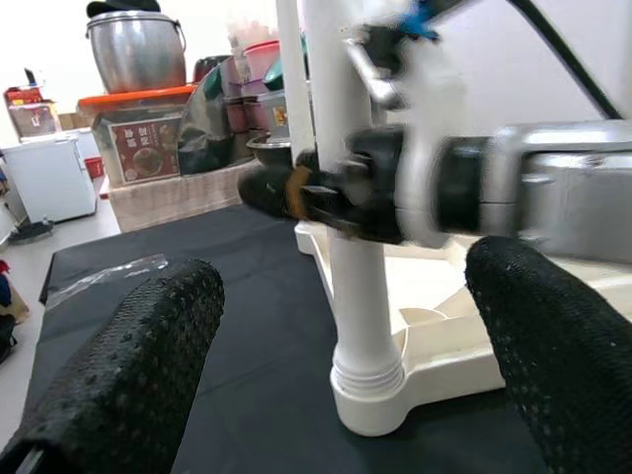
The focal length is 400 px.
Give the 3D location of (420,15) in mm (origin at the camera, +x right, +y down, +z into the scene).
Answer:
(40, -89, 164)

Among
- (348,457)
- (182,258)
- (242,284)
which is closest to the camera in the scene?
(348,457)

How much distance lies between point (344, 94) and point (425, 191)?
7.1 cm

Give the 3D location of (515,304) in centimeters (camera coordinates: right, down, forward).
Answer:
(3.9, 1.4, 8.1)

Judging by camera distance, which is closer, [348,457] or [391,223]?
[391,223]

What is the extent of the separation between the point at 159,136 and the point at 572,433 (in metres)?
1.308

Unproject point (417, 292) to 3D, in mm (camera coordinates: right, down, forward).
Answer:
(107, 66, 448)

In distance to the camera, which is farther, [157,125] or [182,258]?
[157,125]

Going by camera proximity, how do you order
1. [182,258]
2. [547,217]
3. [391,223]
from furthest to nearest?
[182,258], [391,223], [547,217]

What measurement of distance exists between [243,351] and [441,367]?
0.190 meters

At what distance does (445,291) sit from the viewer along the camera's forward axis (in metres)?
0.442

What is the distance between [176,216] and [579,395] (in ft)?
4.266

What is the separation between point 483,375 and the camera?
29.5 centimetres

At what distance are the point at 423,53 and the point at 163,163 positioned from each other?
1.216m

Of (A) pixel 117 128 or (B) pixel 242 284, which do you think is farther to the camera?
(A) pixel 117 128

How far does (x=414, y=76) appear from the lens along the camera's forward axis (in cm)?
17.2

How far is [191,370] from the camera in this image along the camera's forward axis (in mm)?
79

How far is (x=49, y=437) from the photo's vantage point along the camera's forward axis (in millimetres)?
62

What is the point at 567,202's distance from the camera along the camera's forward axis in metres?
0.151

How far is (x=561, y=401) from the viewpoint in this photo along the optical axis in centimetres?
6.7

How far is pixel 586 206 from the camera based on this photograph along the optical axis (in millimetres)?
147

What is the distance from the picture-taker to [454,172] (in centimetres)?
17.5

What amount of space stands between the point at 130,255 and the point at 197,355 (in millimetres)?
638
